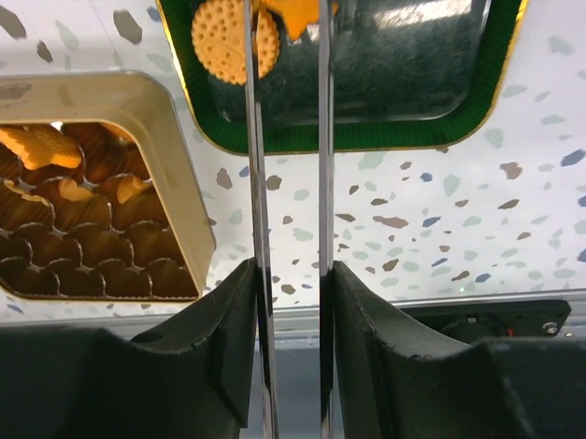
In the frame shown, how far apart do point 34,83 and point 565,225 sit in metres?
0.412

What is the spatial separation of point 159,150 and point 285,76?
91 millimetres

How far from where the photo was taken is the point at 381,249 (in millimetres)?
341

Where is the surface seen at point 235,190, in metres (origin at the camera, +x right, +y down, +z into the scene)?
(-0.047, -0.024, 0.301)

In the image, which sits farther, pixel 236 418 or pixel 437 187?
pixel 437 187

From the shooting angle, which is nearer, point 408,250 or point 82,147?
point 82,147

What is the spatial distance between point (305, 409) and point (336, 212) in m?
0.464

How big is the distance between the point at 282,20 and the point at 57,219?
0.681ft

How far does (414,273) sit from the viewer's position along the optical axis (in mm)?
362

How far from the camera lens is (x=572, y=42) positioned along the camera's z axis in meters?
0.207

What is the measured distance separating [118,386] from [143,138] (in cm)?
19.1

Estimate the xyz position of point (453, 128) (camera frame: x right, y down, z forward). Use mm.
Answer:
(103, -58, 233)

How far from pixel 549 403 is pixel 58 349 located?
0.043m

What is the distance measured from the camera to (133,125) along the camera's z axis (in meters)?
0.204

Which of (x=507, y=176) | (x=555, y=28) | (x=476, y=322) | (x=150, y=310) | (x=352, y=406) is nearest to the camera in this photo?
(x=352, y=406)

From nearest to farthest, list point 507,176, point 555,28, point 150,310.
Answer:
point 555,28
point 507,176
point 150,310

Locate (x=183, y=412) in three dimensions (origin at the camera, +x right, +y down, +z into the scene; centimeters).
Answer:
(-1.8, 3.2, 6.0)

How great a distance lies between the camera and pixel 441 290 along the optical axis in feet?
1.243

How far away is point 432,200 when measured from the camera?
0.296m

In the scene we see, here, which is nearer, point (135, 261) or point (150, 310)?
point (135, 261)

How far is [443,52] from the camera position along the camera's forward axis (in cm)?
21.4

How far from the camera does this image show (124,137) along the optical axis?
0.845 ft

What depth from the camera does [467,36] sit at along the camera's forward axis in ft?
0.679
